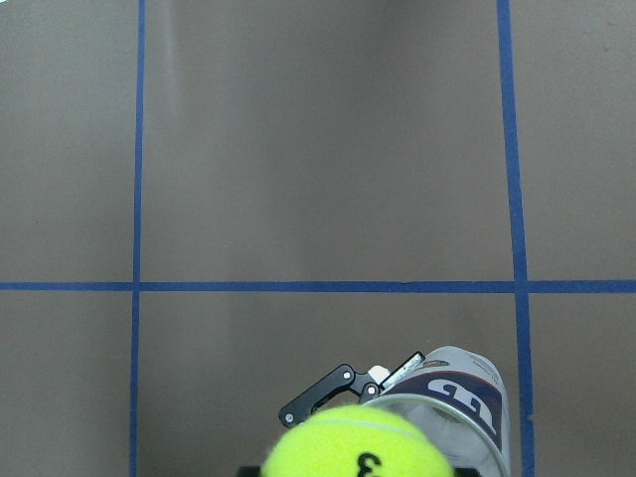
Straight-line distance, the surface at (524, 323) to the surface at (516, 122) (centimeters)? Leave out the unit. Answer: 16.6
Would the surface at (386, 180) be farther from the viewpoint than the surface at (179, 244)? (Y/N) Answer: N
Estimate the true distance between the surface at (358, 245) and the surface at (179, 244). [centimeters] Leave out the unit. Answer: 20.4
